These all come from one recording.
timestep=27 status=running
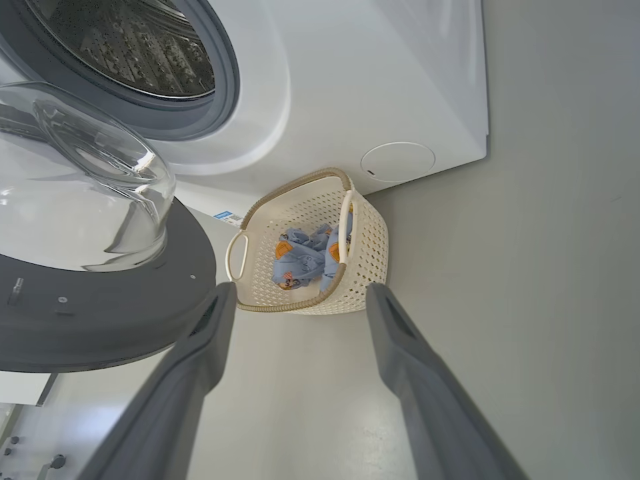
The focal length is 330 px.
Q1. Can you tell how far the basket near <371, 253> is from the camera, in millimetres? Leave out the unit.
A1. 483

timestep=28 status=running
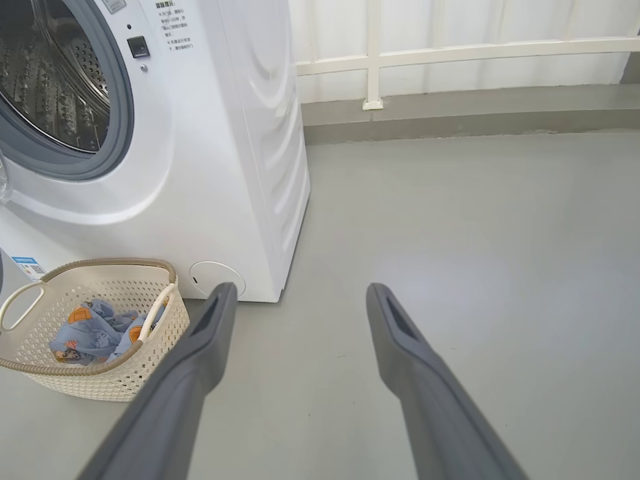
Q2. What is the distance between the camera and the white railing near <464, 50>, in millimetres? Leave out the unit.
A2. 1049

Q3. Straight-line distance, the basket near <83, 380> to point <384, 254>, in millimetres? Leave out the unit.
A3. 559

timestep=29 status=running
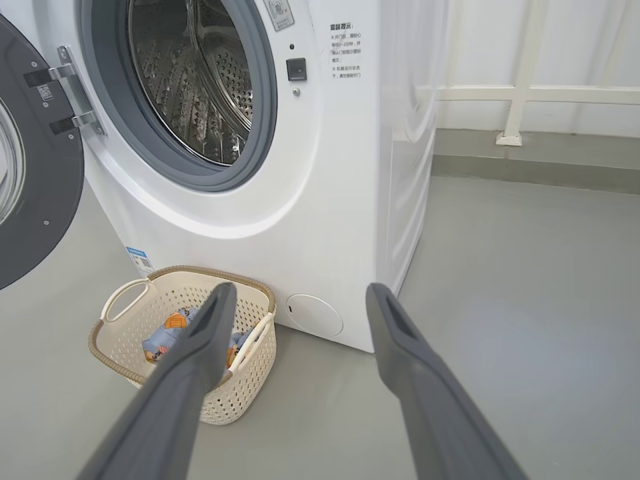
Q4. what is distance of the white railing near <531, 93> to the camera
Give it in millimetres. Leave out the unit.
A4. 968

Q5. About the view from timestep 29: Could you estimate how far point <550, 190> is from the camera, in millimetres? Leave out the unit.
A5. 965

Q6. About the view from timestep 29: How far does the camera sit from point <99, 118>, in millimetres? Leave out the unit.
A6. 495

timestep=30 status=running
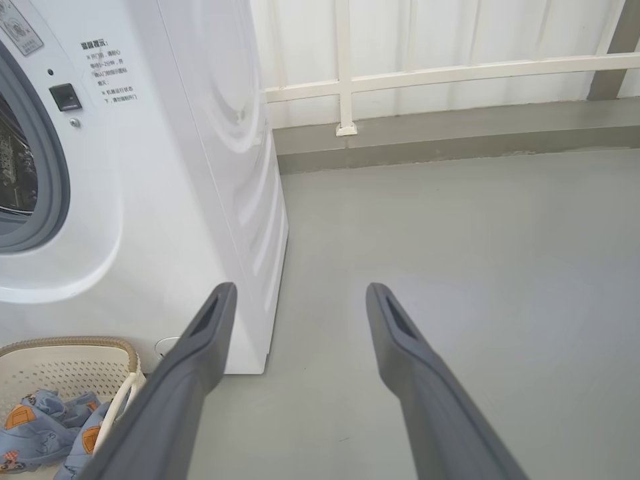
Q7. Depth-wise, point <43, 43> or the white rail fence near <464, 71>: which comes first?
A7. point <43, 43>

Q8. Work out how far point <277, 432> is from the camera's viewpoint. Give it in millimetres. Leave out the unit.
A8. 455

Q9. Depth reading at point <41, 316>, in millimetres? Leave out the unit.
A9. 428

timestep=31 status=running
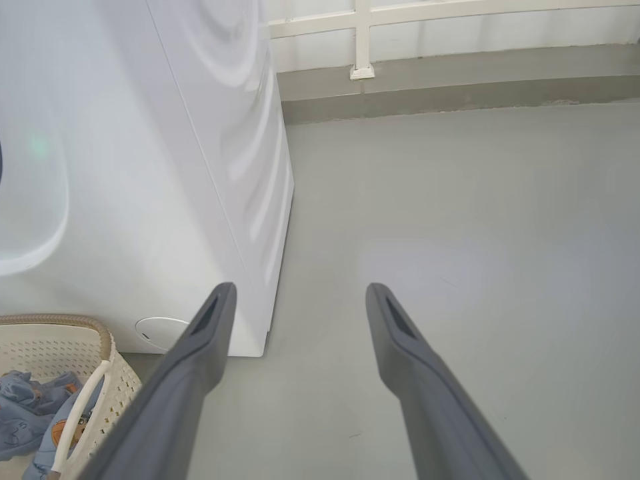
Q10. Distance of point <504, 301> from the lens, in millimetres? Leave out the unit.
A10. 490

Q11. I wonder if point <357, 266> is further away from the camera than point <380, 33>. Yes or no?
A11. No

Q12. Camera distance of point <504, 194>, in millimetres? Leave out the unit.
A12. 661

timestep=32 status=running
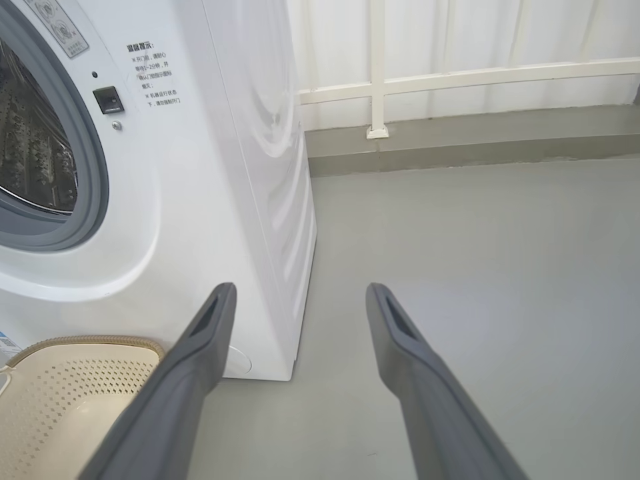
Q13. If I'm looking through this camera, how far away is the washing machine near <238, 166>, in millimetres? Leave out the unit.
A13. 313

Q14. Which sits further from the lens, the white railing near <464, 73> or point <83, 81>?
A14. white railing near <464, 73>

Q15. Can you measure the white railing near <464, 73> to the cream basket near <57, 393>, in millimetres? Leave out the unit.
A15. 1235

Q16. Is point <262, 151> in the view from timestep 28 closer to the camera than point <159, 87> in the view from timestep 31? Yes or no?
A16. No

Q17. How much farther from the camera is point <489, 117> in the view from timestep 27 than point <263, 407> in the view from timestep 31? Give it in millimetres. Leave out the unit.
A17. 99

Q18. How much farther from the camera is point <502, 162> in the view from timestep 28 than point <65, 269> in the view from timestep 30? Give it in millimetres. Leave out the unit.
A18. 559

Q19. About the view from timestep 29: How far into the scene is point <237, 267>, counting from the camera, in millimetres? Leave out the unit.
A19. 557

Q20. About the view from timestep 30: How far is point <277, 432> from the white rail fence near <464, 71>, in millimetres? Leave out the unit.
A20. 1074

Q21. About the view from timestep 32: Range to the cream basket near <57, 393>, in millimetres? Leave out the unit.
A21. 490

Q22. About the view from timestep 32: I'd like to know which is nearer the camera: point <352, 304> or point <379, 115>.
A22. point <352, 304>

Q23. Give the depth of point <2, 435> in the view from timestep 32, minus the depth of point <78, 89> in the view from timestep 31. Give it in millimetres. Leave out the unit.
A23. 224

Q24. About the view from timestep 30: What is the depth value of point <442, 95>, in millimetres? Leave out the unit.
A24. 1186

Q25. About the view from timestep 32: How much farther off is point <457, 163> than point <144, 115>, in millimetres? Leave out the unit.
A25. 775

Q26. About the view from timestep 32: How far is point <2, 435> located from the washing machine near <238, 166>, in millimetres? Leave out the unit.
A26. 519

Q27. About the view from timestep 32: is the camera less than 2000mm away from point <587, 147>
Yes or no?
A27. Yes

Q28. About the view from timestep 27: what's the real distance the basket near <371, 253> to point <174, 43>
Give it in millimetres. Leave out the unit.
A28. 474

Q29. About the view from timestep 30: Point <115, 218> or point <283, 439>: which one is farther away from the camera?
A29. point <283, 439>

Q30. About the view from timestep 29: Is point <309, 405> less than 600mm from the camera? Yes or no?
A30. Yes

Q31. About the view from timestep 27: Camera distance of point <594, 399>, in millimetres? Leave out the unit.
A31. 318

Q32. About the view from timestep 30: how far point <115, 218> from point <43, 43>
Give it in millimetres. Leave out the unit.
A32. 166

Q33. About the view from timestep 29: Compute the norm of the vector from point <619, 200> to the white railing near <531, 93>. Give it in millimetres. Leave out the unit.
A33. 367

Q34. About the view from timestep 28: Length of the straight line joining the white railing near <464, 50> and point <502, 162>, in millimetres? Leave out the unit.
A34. 393

